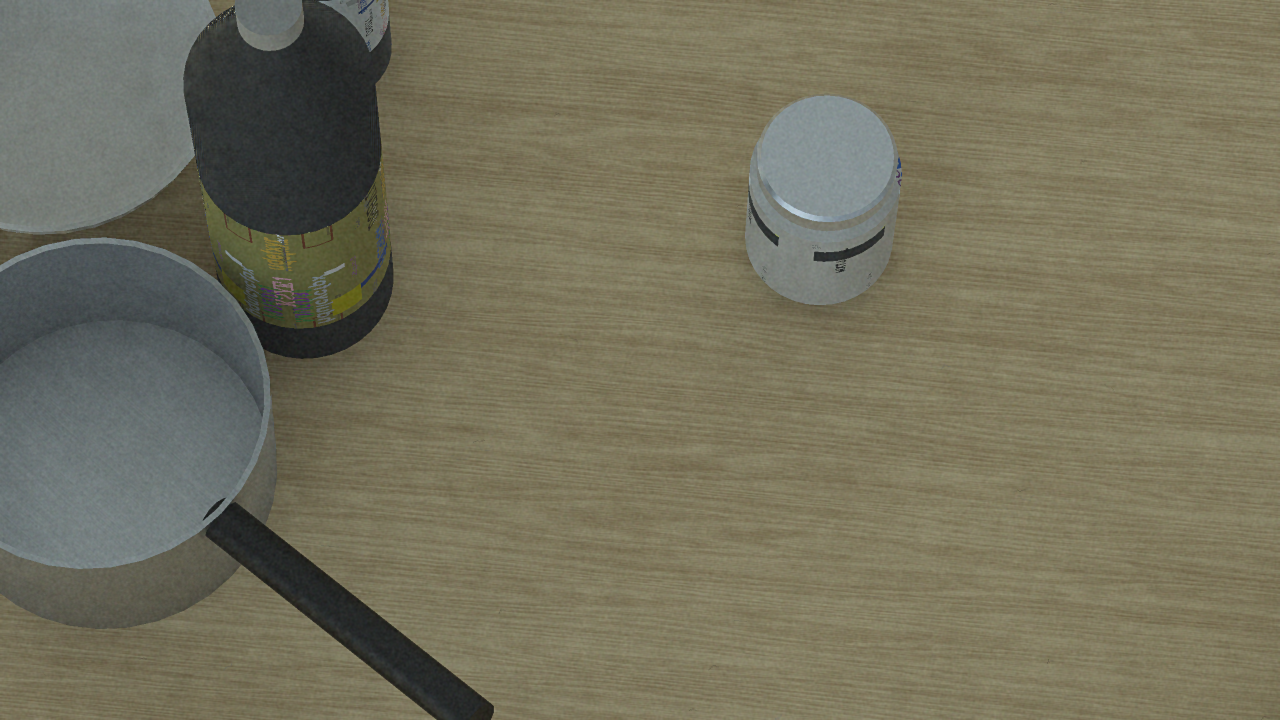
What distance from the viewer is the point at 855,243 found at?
2.402 m

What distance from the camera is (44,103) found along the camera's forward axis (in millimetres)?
2506

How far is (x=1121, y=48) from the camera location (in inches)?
99.52

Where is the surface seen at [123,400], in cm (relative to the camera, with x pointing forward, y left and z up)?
(244.6, 25.7, -2.0)

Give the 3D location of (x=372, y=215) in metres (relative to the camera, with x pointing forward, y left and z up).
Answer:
(2.353, 0.128, 0.069)

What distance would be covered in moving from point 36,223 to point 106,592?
0.695ft

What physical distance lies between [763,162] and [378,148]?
19.7cm

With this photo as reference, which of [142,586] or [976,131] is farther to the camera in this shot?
[976,131]

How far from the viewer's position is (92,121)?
2.503 m

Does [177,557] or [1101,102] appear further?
[1101,102]

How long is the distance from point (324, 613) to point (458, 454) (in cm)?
17.1

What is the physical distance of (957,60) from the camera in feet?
8.282

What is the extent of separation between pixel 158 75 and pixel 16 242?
0.369 feet

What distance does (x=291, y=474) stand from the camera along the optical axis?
7.993ft

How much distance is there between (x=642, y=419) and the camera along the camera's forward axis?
8.034 feet

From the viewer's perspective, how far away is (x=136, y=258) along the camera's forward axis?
239.1cm
